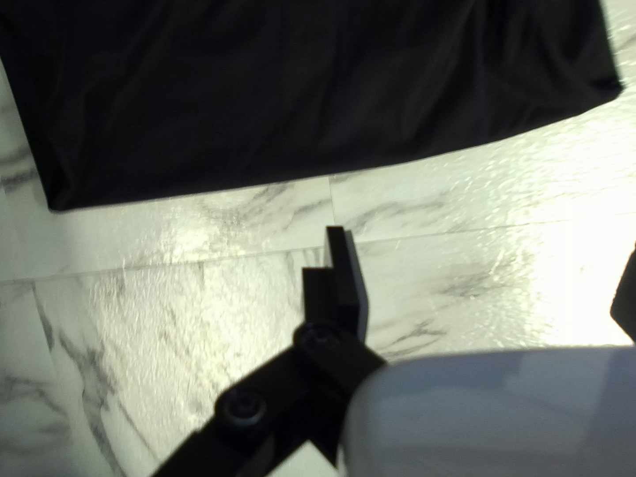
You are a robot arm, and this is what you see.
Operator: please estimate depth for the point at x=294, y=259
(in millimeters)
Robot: Its depth is about 435 millimeters.
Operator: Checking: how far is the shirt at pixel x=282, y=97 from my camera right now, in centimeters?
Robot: 40.3 centimeters from the camera.
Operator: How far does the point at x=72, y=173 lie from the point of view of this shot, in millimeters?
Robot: Estimated at 419 millimeters.
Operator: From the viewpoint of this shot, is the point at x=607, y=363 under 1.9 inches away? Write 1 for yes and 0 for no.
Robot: 0
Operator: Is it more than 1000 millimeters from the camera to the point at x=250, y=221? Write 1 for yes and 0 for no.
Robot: 0
